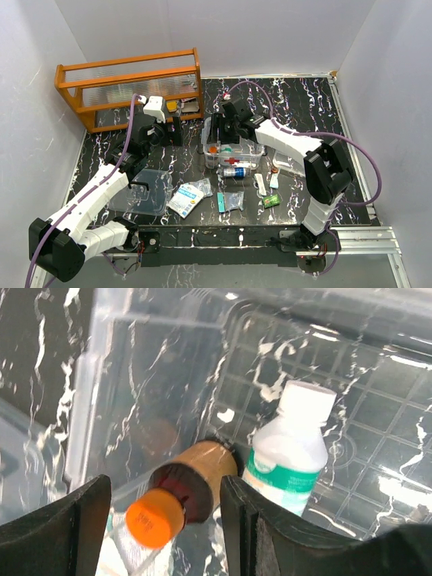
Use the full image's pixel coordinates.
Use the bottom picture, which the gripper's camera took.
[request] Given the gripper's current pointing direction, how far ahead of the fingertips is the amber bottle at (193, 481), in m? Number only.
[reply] 0.014
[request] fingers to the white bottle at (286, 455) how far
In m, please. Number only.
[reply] 0.073
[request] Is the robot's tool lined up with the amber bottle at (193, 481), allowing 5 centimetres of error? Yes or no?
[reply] yes
